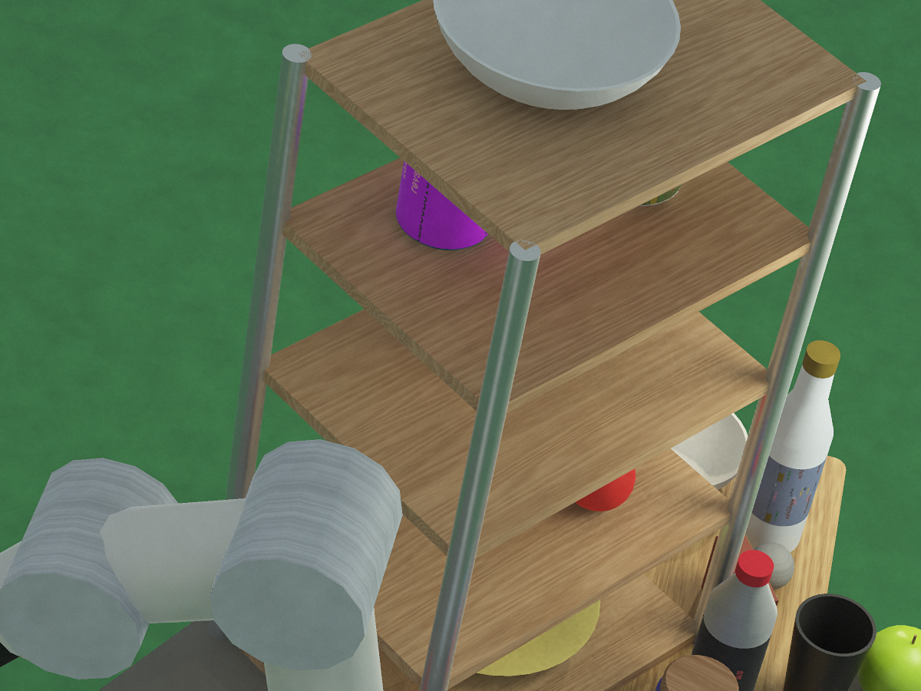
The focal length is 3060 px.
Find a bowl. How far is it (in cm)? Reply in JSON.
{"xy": [561, 46], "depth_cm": 224.5}
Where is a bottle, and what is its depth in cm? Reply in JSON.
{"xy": [740, 619], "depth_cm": 254.5}
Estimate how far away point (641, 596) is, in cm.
271.9
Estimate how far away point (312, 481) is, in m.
1.978
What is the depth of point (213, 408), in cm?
389.2
